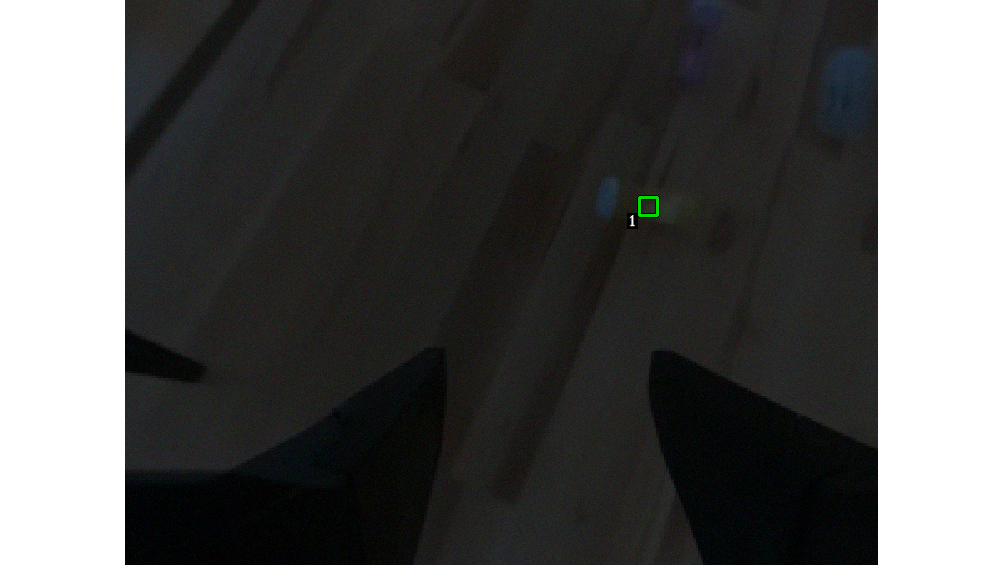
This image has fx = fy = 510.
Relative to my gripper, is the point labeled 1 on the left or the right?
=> right
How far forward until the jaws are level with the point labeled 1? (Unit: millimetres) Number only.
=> 267
